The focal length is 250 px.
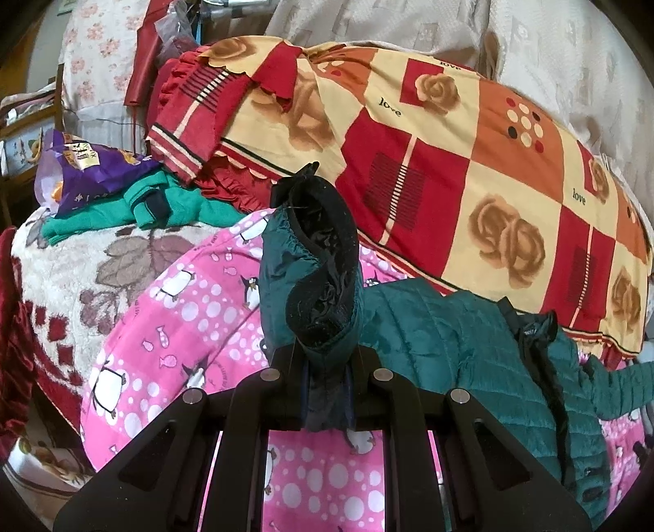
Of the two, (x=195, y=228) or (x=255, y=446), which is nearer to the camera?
(x=255, y=446)

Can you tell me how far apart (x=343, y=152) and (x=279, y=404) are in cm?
42.0

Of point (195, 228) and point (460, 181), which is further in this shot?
point (460, 181)

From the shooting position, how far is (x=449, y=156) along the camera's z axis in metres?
0.444

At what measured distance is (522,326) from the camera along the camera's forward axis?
1.253 feet

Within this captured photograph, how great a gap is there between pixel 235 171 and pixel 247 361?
25.9cm

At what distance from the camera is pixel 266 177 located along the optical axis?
35.3cm

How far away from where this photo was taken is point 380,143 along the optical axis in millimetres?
455

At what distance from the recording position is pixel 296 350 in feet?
0.283

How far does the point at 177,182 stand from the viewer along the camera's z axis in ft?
1.054

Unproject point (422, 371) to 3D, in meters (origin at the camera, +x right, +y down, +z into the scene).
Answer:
(0.106, 0.111, 0.241)

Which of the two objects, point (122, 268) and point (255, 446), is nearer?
point (255, 446)

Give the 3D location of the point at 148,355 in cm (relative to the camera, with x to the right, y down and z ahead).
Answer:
(-17.4, 8.6, 19.5)

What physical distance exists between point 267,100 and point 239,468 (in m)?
0.424

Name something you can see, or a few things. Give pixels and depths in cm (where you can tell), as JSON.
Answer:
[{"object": "purple bag", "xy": [90, 164]}, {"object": "floral blanket", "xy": [102, 266]}, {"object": "green sweater", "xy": [164, 205], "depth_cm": 28.2}]

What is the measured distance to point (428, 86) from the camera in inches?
16.54

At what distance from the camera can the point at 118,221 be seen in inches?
9.74

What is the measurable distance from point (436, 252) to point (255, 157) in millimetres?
360
